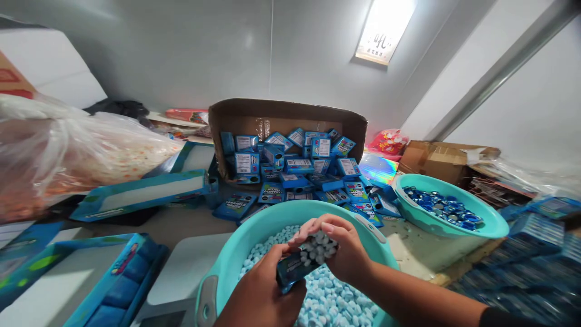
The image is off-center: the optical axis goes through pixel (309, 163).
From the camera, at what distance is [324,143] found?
563 mm

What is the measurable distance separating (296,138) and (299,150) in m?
0.075

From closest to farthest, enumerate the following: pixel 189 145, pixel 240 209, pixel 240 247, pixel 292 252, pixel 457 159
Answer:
pixel 292 252 → pixel 240 247 → pixel 240 209 → pixel 189 145 → pixel 457 159

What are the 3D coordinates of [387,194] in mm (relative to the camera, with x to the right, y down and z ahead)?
(276, 144, 506)

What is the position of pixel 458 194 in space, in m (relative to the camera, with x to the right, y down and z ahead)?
(0.578, 0.157, 0.554)

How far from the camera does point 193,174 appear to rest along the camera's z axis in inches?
15.33

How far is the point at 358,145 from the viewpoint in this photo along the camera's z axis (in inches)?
23.04

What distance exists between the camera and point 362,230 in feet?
1.053

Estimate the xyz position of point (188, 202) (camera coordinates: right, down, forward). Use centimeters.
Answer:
(-33.3, 14.1, 39.2)

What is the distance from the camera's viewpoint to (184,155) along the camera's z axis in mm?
444

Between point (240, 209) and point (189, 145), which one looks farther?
point (189, 145)

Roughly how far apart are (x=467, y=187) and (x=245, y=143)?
5.706 ft

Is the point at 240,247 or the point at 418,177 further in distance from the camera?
the point at 418,177

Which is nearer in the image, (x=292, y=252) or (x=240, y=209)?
(x=292, y=252)

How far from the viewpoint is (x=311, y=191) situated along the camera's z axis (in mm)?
493

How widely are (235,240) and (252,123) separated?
0.489 meters

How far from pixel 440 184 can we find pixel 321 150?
522 mm

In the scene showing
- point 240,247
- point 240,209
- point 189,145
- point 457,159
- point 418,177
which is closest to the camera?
point 240,247

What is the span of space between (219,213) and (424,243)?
0.596 metres

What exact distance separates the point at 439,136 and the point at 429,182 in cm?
137.2

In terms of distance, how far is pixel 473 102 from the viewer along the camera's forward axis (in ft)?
3.875

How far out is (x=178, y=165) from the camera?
1.427ft

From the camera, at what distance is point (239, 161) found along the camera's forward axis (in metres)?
0.476
